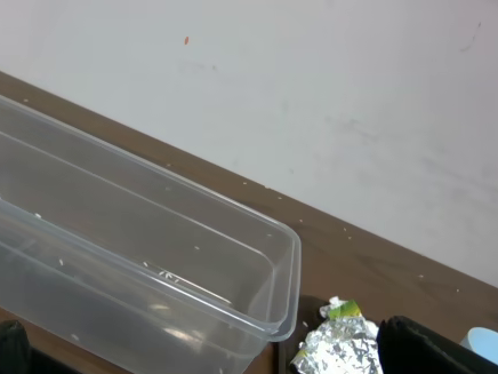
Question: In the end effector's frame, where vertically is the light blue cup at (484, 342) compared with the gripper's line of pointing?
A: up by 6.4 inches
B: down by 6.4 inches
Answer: B

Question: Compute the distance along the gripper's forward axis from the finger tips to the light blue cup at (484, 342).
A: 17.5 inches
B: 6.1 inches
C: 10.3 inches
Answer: B

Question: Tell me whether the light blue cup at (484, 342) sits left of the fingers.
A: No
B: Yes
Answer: A

